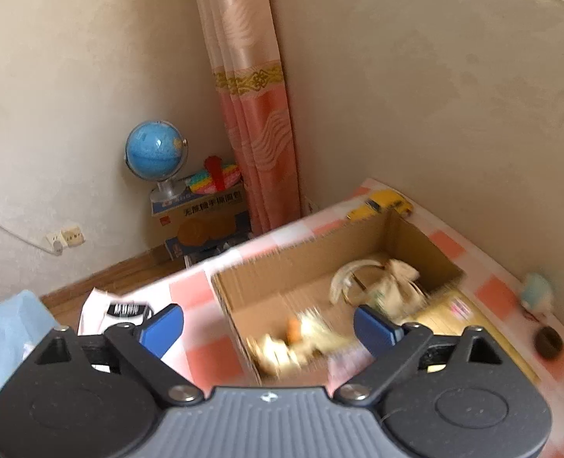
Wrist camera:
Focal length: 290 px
**Question:** what is distance of point 432,138 to the camera
1. 23.1 cm
2. 37.9 cm
**Answer:** 2

**Question:** Estimate the camera's range to point 502,325.
1. 40.3 cm
2. 25.0 cm
**Answer:** 2

**Question:** Range to point 194,1?
1. 164.6 cm
2. 77.7 cm
**Answer:** 2

**Question:** Calculate the distance from point 432,138 to point 335,57.
1. 26.7 cm
2. 54.0 cm
**Answer:** 1

**Question:** I'm checking: point 428,133 further than 80 cm from the camera?
1. Yes
2. No
**Answer:** 2

**Question:** Along the optical axis, what's the offset from point 274,367 to point 264,145?
1. 24.8 cm
2. 54.3 cm
3. 11.3 cm
4. 119.2 cm
**Answer:** 2

**Question:** How far is point 502,325 to point 194,1?
1. 55.5 cm
2. 180.1 cm
3. 82.2 cm
4. 121.7 cm
**Answer:** 4

